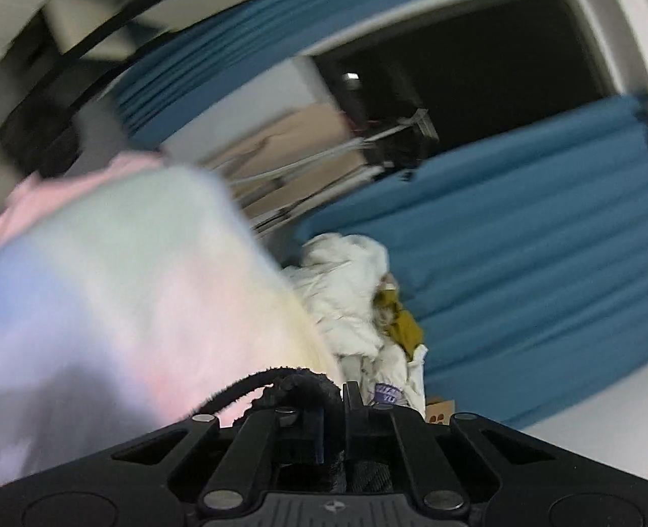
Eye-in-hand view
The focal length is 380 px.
Which is the more distant of point (581,395) and point (226,109)?
=> Point (581,395)
Give a pixel on a pastel bed sheet, and its distance along the optical axis in m.
=> (92,271), 0.32m
camera to point (532,322) distance pls
[m]
=> 1.81m
